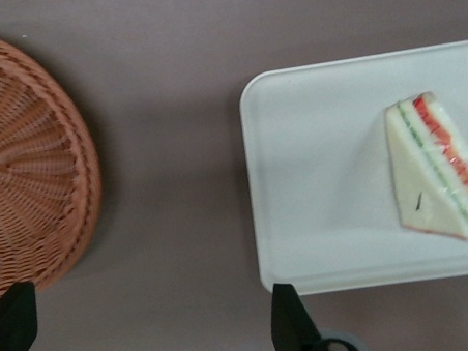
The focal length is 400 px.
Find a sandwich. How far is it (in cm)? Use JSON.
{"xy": [442, 168], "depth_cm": 36.7}
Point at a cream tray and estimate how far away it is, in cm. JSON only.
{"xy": [309, 166], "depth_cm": 43.8}
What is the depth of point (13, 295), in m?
0.133
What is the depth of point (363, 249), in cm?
46.5
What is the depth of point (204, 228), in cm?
46.5
